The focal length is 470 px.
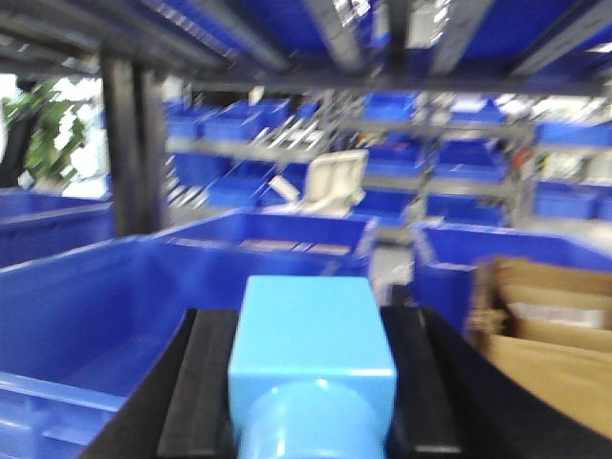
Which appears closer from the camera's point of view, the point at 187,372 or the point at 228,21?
the point at 187,372

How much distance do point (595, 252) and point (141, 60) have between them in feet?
2.854

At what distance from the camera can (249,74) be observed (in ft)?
3.303

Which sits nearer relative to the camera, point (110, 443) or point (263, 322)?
point (110, 443)

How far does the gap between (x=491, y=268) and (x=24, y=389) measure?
0.518 meters

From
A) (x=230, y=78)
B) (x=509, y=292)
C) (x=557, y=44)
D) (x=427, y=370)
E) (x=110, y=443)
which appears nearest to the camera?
(x=110, y=443)

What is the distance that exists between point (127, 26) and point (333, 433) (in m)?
0.728

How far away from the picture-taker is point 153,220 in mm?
1019

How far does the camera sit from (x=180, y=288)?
706mm

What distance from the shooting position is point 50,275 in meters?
0.543

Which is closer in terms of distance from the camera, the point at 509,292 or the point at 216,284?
the point at 509,292

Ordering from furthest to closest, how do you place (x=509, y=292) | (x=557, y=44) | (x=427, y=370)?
(x=557, y=44)
(x=509, y=292)
(x=427, y=370)

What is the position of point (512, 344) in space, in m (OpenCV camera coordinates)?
(0.148, 0.095, 0.346)

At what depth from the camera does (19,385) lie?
276 millimetres

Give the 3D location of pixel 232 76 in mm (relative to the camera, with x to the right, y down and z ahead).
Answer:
(-161, -295, 1014)

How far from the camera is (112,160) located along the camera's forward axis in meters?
0.961

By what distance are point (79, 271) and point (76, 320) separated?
62 mm

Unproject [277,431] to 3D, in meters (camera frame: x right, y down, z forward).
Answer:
(-0.005, 0.036, 0.079)

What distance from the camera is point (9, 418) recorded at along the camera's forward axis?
276 millimetres

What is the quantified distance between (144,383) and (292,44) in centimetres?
86.0

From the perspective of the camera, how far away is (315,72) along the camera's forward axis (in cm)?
98.5

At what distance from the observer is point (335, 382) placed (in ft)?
0.286

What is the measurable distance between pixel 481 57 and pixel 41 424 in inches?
35.49
